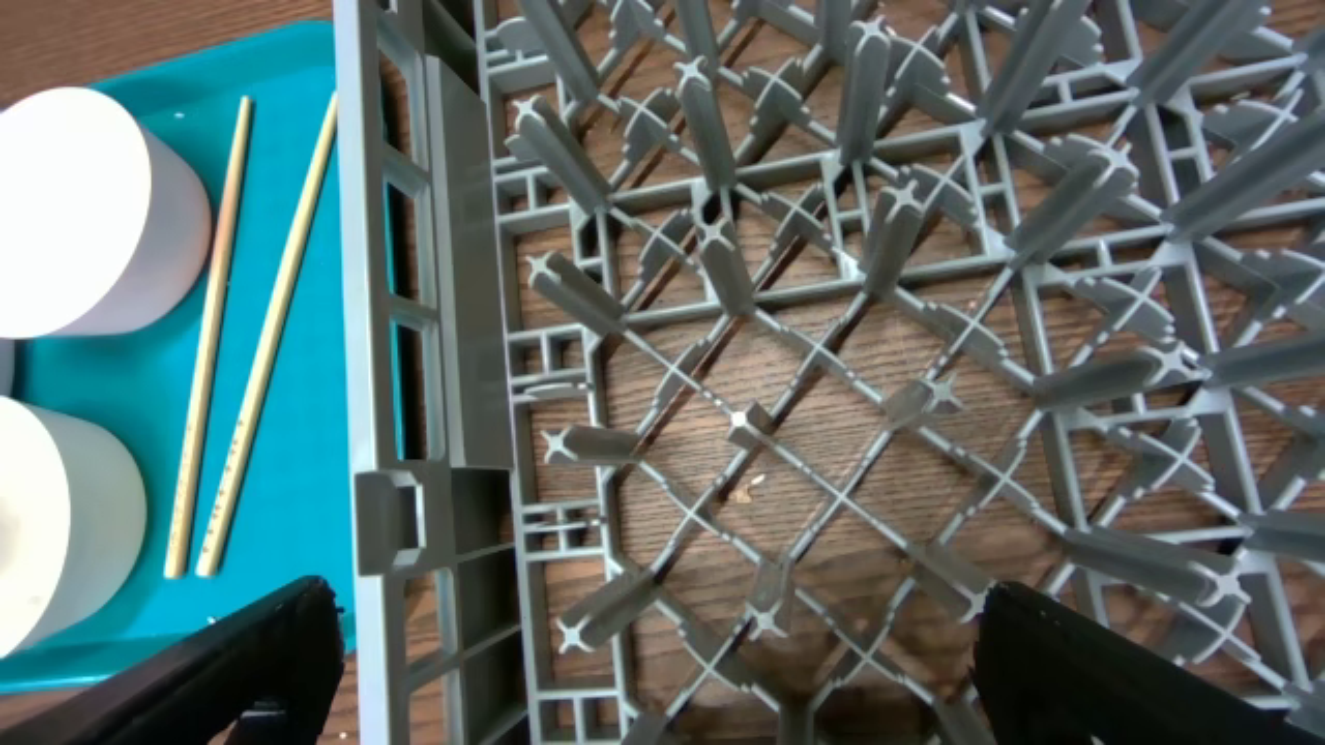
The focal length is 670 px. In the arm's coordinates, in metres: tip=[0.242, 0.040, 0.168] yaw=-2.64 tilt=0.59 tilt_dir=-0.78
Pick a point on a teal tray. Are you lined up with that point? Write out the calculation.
Teal tray: at (112, 379)
Spot straight below the gripper: (743, 517)
Gap right in the image ≈ -0.320 m
Gap up in the image ≈ 0.060 m
Image right, in the arm's axes = (cos(yaw), sin(yaw)) = (cos(-2.64), sin(-2.64)) = (-0.877, -0.481)
Image up, in the arm's axes = (-sin(yaw), cos(yaw)) = (0.481, -0.877)
Move = gap right × image right + gap up × image up = -0.320 × (-0.877, -0.481) + 0.060 × (0.481, -0.877) = (0.309, 0.101) m
Goal = tip + move = (0.242, 0.040) + (0.309, 0.101) = (0.551, 0.141) m
Distance to move = √(0.309² + 0.101²) = 0.325 m
Lined up (within 0.02 m)? 0.325 ≥ 0.02, so no
